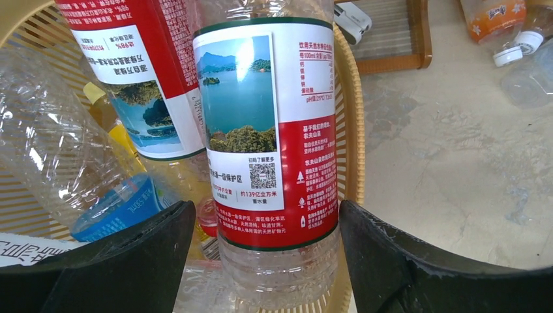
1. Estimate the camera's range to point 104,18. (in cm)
11.5cm
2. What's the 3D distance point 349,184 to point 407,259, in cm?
7.9cm
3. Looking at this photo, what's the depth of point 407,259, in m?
0.072m
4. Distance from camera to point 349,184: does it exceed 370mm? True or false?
false
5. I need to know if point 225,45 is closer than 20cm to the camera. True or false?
true
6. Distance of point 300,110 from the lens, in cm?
10.8cm
